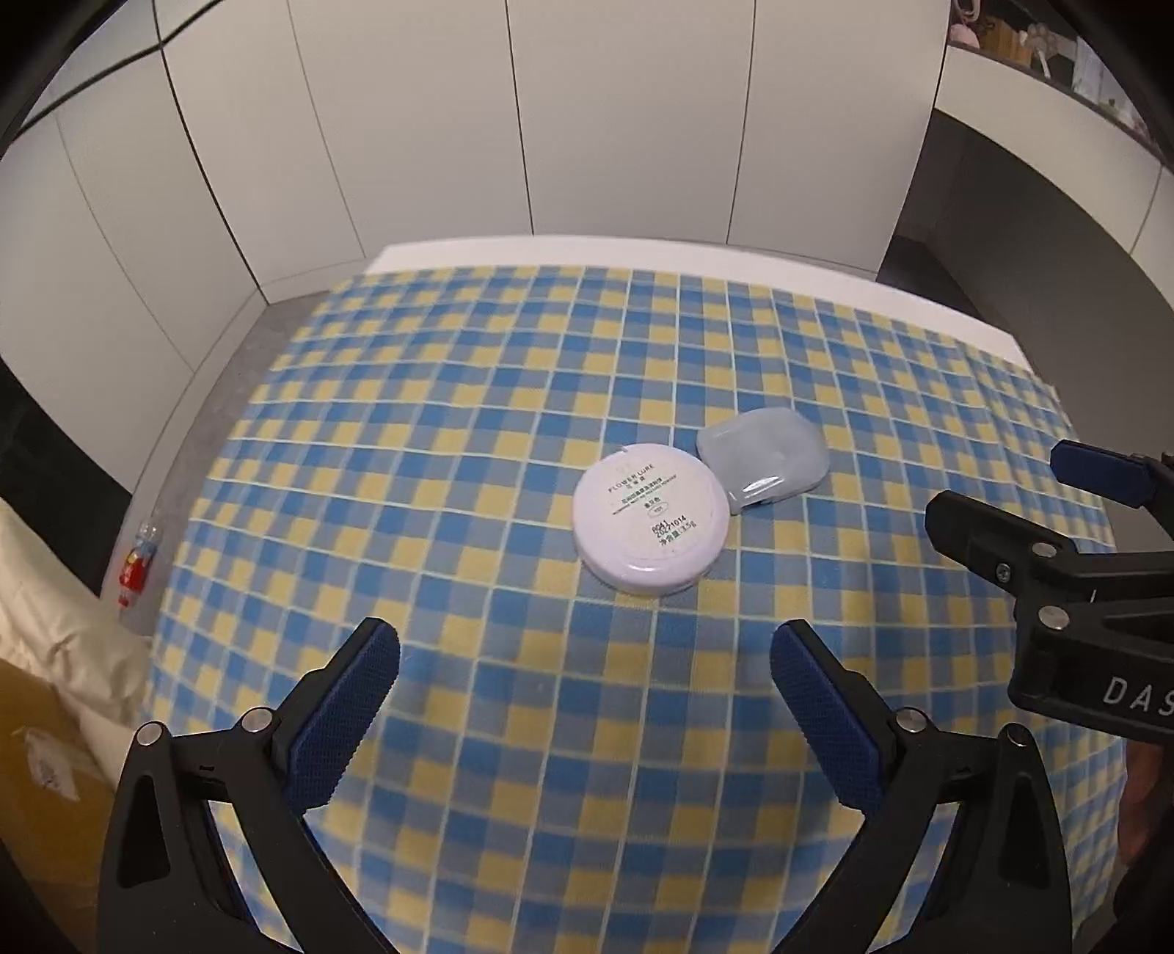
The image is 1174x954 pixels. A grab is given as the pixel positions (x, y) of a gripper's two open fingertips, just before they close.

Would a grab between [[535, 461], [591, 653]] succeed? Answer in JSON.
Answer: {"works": false, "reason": "slips"}

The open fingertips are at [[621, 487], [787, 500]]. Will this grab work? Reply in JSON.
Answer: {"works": false, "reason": "too_narrow"}

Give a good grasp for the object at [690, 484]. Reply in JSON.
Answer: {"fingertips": [[661, 432], [757, 564]]}

